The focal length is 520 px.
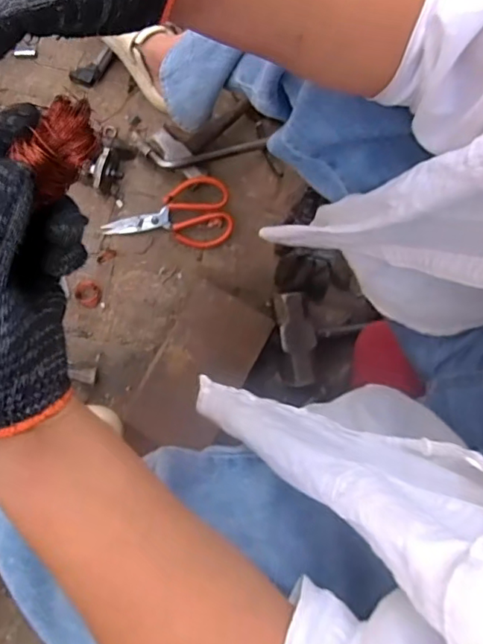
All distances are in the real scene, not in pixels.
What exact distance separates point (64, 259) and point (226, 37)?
0.164 m

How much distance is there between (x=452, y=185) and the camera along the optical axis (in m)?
0.326

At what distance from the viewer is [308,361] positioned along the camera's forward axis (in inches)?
31.76

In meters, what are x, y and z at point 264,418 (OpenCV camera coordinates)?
(0.012, 0.065, 0.436)

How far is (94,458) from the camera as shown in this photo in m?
0.269

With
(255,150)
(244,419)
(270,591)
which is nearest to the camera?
(270,591)

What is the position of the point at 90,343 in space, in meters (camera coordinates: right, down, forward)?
(-0.232, 0.029, 0.792)

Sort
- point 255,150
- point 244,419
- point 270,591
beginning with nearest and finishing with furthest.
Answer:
point 270,591
point 244,419
point 255,150

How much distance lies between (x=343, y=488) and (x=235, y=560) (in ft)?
0.226

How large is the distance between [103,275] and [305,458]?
1.664 feet

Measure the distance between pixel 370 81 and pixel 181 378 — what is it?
0.497 meters

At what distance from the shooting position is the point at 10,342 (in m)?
0.215

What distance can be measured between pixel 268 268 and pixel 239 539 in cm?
52.4

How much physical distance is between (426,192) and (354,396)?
253mm

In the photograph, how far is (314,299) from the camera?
0.857 meters

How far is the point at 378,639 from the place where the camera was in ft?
0.926

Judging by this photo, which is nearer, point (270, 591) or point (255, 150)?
point (270, 591)

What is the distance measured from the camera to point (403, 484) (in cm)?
33.4

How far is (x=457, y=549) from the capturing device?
0.851ft

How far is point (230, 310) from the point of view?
2.536 ft

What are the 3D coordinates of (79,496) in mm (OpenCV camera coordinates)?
(-77, 77, 256)
